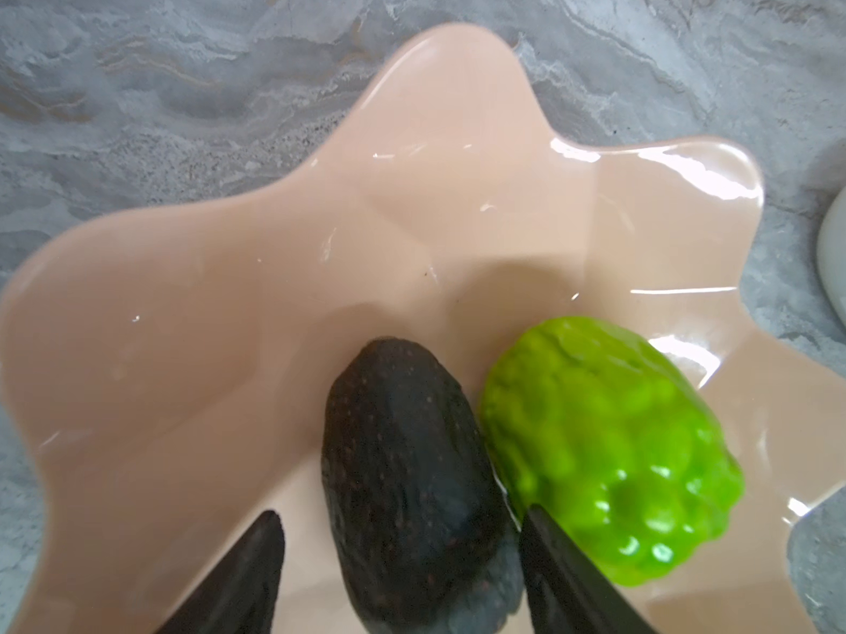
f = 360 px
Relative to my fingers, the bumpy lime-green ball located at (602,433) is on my right.
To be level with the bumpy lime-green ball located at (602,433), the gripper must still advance 9 mm.
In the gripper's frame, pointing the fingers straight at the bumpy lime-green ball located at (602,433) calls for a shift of 52 mm to the right and 20 mm up.
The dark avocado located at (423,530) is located 14 mm from the end effector's fingertips.
